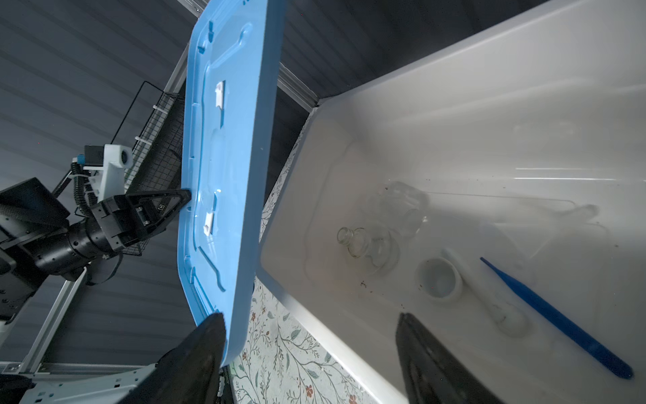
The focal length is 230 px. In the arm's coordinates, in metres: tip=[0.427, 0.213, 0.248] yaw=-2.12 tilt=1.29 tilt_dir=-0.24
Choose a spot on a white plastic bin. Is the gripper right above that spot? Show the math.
White plastic bin: pixel (508, 122)
Where the gripper would land: (483, 365)
Error right in the image ≈ 0.121 m
Error up in the image ≈ 0.172 m
Image right, in the arm's axes = (cos(yaw), sin(yaw)) = (cos(-2.12), sin(-2.12)) = (-0.522, -0.853)
Image up, in the arm's axes = (-sin(yaw), cos(yaw)) = (0.853, -0.522)
Move = error right × image right + error up × image up = 0.121 × (-0.522, -0.853) + 0.172 × (0.853, -0.522) = (0.084, -0.193) m
New position = tip + move = (0.427, 0.213) + (0.084, -0.193) = (0.511, 0.020) m
Length of the move = √(0.084² + (-0.193)²) = 0.210 m
Lined up (within 0.02 m)? 0.210 ≥ 0.02, so no
